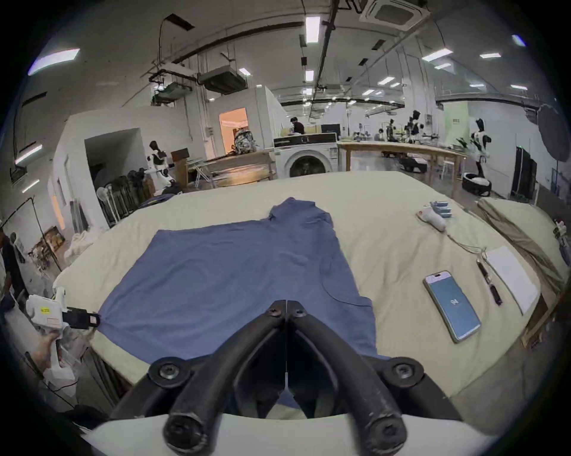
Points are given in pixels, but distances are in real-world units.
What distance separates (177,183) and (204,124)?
324.8 cm

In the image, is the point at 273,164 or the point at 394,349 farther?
the point at 273,164

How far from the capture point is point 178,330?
0.231 metres

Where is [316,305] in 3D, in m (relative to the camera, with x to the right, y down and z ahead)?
(0.052, 0.131, 0.263)

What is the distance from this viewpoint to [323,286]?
296 mm

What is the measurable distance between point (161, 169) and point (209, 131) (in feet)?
10.894

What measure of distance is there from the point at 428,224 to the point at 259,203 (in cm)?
65.3

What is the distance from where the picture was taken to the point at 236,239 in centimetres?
47.0

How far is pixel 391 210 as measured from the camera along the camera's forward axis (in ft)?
1.678

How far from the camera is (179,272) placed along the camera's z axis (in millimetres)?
373

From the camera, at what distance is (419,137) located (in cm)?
273.2

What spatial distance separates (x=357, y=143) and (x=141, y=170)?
4927 mm

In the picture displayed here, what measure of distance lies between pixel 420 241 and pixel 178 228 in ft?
2.739

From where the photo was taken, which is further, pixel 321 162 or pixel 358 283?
pixel 321 162

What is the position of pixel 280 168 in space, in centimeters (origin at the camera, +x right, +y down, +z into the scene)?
(-4.4, -57.2, 154.6)

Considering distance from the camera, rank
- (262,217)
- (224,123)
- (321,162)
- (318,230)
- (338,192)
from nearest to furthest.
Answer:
(318,230)
(262,217)
(338,192)
(321,162)
(224,123)

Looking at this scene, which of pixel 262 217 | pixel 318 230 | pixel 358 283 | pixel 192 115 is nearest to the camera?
pixel 358 283

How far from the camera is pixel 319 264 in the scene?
347 mm

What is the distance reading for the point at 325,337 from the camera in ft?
0.241

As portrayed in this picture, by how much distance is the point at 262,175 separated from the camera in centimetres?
190.2

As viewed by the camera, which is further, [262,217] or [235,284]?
[262,217]

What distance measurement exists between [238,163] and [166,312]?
5.370 feet

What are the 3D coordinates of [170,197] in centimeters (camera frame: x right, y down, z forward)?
(-90.2, -24.1, 112.0)
